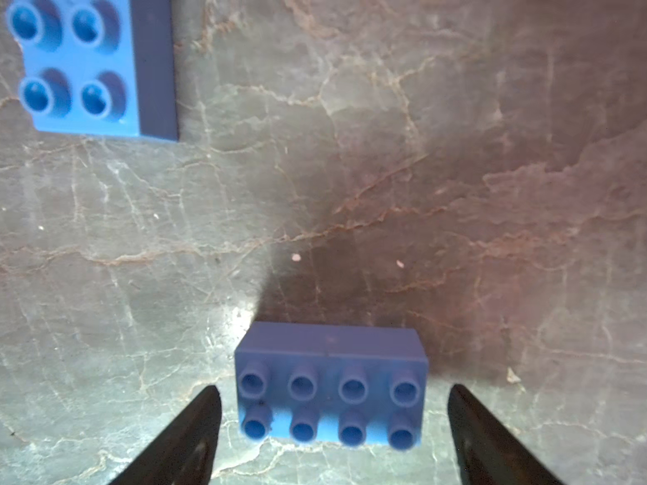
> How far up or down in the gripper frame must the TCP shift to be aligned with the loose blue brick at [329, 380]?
0.011 meters up
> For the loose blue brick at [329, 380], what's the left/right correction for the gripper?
0.002 meters left
